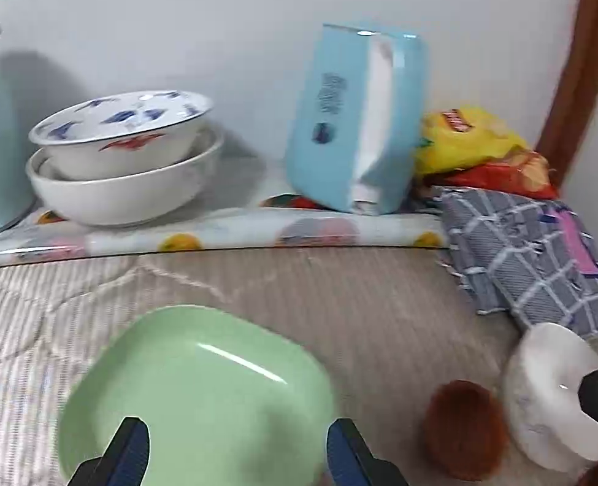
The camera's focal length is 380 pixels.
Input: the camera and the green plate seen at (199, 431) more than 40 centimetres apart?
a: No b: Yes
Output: a
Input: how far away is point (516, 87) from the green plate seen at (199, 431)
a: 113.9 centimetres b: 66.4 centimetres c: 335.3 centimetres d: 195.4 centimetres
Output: b
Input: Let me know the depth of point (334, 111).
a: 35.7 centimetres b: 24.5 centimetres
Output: a
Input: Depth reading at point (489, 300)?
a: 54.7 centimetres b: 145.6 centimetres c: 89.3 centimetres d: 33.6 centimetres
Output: d
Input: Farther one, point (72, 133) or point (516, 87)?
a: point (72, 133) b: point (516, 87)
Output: b
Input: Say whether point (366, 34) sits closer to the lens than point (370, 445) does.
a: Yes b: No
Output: b
